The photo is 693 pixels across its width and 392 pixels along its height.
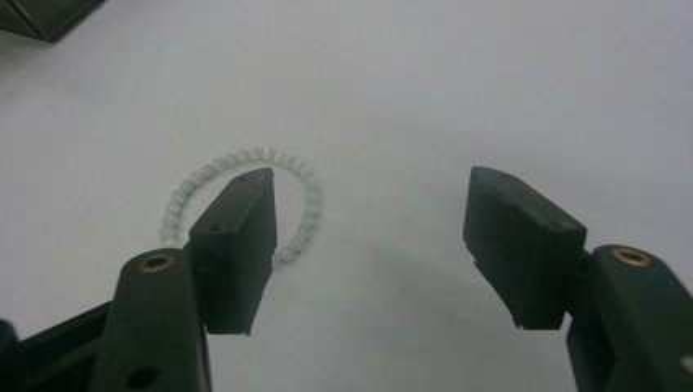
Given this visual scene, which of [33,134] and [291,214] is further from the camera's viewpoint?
[33,134]

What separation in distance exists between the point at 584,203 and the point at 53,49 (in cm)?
30.2

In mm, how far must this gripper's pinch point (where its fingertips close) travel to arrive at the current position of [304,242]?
45

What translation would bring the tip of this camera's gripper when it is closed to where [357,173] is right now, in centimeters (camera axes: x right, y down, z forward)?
(-0.4, -1.6, 5.0)

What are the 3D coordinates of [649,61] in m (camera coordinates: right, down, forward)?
(0.164, -0.073, 0.190)

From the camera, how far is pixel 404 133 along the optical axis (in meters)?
0.173

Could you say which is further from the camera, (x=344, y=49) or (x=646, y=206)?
(x=344, y=49)

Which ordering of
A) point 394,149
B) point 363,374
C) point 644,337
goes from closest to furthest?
point 644,337, point 363,374, point 394,149

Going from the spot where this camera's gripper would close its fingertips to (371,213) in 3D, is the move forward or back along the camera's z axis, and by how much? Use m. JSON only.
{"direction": "forward", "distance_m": 0.040}

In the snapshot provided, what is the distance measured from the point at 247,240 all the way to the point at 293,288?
65 mm

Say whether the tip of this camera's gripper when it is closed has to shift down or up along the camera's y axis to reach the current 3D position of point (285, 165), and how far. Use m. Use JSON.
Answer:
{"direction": "up", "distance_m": 0.020}

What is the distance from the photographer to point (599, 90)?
18.2cm

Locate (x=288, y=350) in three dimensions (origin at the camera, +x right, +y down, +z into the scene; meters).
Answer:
(-0.021, 0.056, 0.128)

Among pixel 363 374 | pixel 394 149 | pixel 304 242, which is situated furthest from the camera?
pixel 394 149

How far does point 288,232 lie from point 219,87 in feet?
0.319

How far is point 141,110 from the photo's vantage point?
18.8cm

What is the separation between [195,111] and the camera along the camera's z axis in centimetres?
18.5

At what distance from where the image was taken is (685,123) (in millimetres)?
170

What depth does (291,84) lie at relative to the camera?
0.192 m

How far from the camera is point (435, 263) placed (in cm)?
14.1

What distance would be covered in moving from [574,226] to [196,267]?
0.077m

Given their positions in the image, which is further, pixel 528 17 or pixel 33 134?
pixel 528 17

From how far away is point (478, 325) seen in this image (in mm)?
129

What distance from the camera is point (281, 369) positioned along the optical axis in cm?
12.5

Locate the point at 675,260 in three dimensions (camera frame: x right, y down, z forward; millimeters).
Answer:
(129, 25, 138)

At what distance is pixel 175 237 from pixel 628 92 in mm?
230

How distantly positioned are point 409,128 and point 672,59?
5.95 inches
